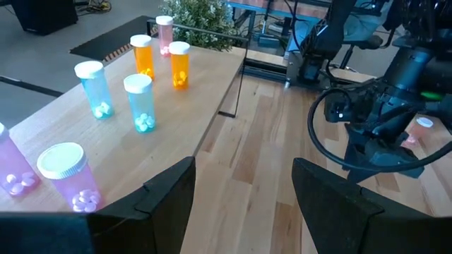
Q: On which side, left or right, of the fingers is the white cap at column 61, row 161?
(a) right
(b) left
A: b
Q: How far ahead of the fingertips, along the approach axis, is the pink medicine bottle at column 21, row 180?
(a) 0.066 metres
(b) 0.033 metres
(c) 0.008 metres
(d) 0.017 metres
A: a
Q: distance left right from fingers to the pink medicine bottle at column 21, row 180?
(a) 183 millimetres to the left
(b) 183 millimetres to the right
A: a
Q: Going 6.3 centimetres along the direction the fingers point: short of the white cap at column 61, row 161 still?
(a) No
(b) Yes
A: a
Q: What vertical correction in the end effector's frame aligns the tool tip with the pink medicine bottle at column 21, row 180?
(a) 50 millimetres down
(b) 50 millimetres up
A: a
